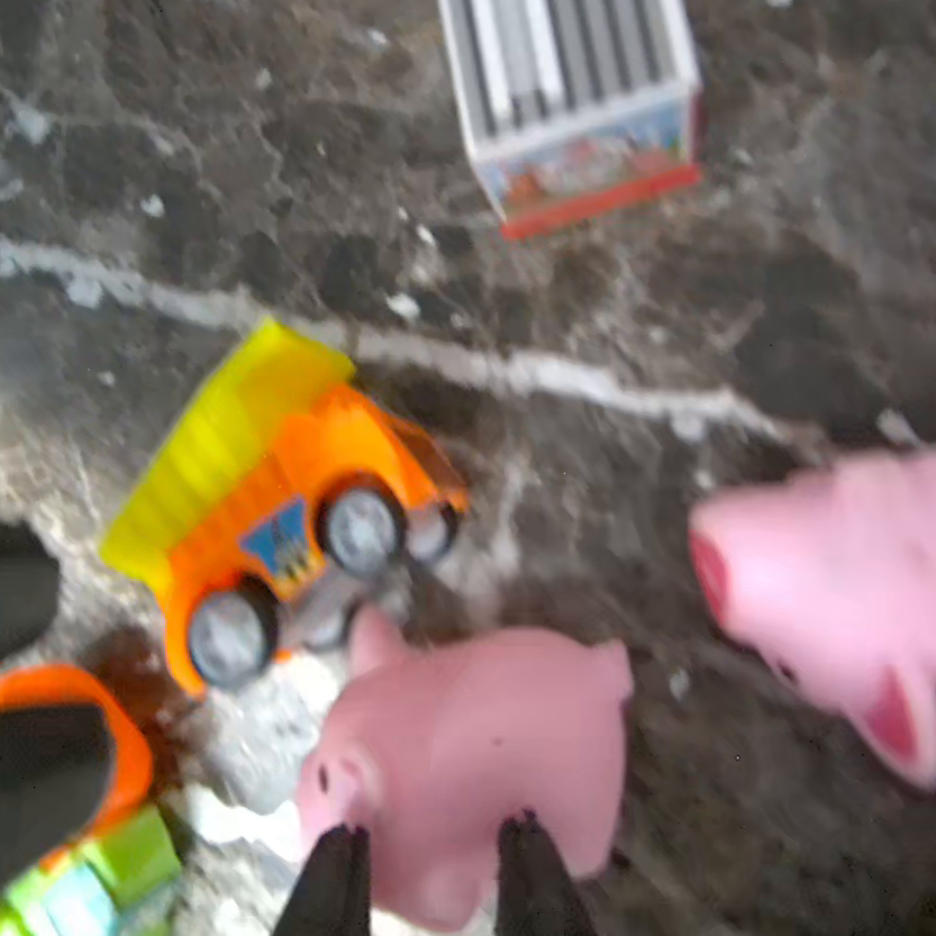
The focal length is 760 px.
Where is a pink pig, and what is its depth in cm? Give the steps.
Location: (469, 733)
Opposite edges: (308, 757), (619, 795)
Apparent span = sqrt((619 - 308)^2 + (795 - 757)^2) = 313 px
Physical span: about 4.1 cm
Depth = focal length * physical span / apparent span = 760 * 4.1 / 313 = 10.0 cm
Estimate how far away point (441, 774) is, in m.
0.094
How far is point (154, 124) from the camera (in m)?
0.146
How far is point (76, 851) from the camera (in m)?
0.116
